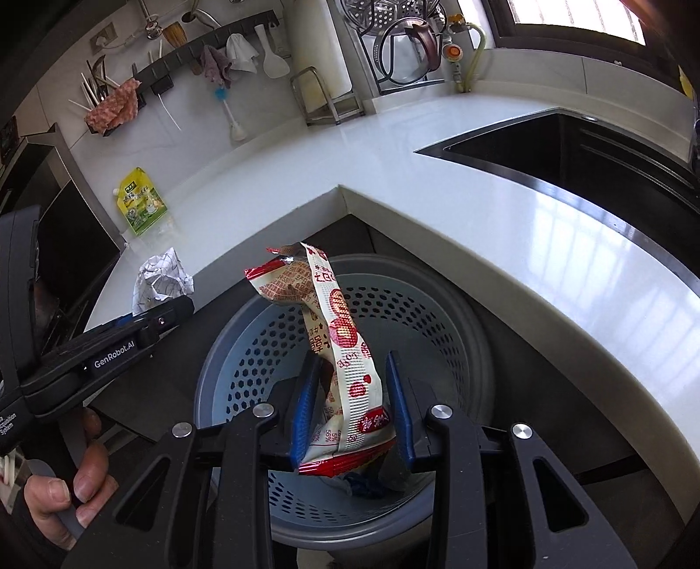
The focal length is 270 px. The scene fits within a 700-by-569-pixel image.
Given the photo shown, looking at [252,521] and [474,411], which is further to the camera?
[474,411]

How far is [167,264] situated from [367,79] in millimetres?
603

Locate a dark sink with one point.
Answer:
(569, 145)

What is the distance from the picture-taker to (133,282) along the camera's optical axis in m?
0.322

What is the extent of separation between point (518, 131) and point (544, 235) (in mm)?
300

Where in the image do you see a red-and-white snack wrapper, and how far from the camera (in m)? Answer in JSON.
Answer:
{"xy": [336, 349], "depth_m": 0.104}

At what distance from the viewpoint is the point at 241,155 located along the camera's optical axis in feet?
2.170

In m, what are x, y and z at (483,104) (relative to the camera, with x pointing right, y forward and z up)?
(0.273, 0.398, 0.401)

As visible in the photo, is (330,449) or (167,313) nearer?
(330,449)

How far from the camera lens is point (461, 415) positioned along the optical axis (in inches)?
2.83

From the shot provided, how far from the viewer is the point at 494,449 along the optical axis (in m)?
0.063

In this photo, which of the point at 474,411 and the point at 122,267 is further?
the point at 122,267

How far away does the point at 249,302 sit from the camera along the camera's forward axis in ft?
0.935

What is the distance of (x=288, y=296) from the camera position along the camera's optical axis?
4.97 inches

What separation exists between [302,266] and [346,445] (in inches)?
3.14

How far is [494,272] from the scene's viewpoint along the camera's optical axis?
0.424ft

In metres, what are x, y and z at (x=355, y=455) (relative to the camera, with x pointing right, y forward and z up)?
(0.002, 0.091, -0.060)

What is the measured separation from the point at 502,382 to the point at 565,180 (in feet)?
1.598

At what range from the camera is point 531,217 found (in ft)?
0.465
